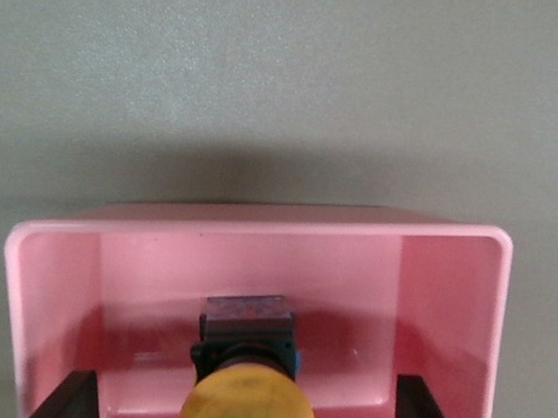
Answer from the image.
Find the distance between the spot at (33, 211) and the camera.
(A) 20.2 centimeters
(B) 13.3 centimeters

(A)

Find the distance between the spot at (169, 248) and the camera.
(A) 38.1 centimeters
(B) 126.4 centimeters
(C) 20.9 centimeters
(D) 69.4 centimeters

(C)

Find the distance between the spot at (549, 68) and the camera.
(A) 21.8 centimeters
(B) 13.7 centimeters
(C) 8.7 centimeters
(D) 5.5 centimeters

(A)

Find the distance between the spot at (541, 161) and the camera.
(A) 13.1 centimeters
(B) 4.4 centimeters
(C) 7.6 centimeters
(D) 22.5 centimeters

(D)

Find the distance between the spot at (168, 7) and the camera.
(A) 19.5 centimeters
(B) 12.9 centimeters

(A)

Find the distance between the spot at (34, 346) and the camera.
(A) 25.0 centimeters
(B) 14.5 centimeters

(B)

